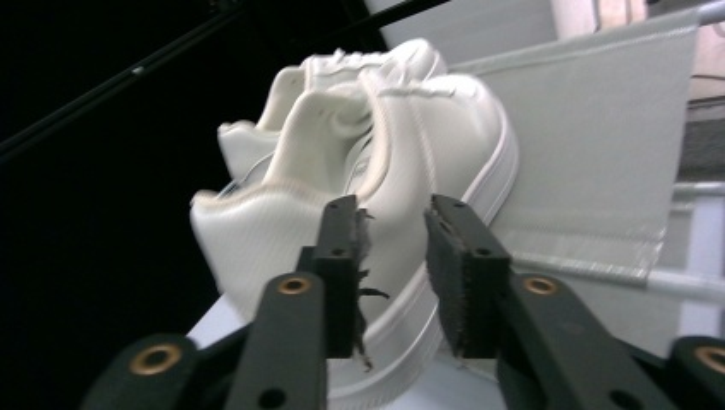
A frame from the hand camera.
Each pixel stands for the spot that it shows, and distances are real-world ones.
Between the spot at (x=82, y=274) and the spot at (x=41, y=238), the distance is 141 mm.
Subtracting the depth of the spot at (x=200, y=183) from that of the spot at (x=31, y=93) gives -326 mm.
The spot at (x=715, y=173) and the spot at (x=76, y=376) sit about 2006 mm from each other.
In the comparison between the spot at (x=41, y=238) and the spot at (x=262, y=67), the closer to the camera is the spot at (x=41, y=238).
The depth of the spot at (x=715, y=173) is 1144 mm.
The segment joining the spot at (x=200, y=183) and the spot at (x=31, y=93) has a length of 482 mm.
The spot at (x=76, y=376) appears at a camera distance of 1058 mm.
